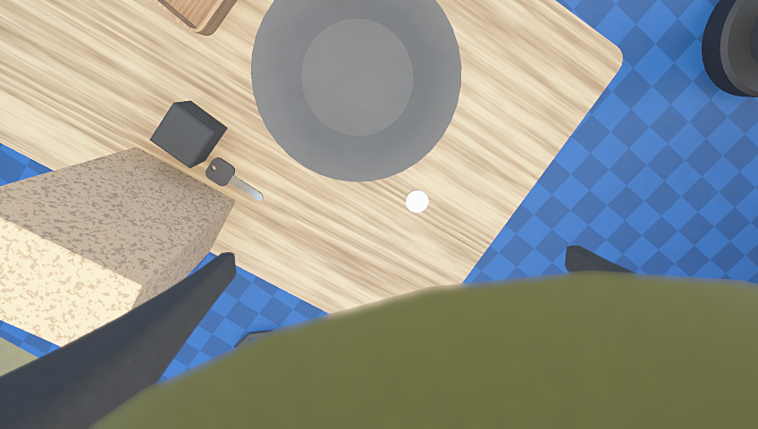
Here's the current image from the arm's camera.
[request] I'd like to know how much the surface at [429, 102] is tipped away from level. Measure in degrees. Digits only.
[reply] 30
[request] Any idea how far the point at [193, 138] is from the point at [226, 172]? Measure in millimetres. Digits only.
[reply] 44
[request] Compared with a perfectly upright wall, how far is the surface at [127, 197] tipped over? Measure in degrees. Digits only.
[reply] 0
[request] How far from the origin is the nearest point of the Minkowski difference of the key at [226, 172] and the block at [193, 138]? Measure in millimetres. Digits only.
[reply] 4
